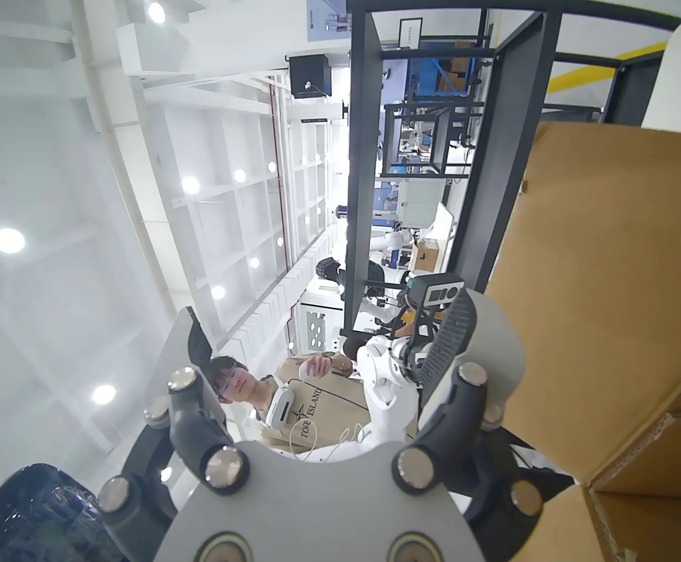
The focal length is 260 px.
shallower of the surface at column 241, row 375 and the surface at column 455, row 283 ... the surface at column 455, row 283
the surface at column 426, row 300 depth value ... 0.32 metres
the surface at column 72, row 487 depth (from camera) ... 0.36 metres
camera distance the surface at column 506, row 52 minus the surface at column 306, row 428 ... -0.35 metres
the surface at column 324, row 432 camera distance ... 0.88 metres
